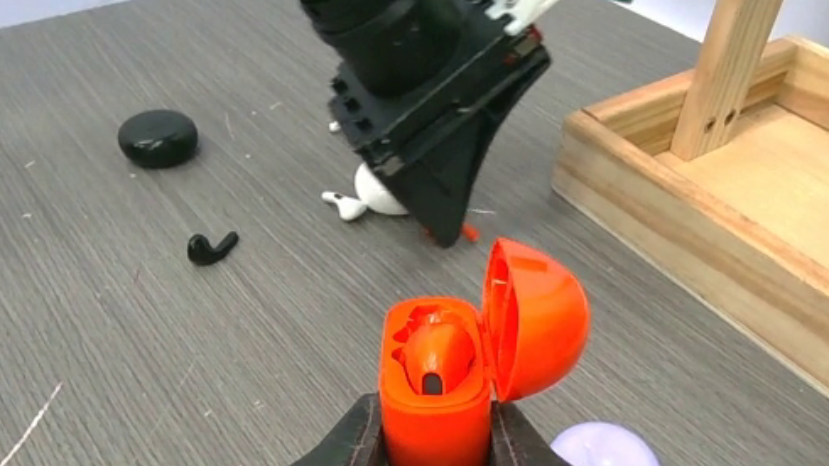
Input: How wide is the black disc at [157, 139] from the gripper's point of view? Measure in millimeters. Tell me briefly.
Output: The black disc at [157, 139]: about 48 mm.
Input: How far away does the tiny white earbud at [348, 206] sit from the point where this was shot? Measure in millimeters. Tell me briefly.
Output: 392 mm.
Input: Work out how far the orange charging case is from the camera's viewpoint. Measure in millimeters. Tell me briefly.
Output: Depth: 120 mm.
